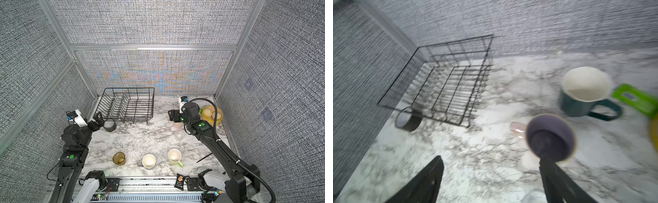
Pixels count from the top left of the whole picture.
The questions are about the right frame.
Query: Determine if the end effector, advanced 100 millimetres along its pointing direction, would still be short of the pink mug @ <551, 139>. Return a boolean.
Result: True
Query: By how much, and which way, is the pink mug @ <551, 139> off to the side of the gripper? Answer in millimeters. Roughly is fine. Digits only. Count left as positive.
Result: -159
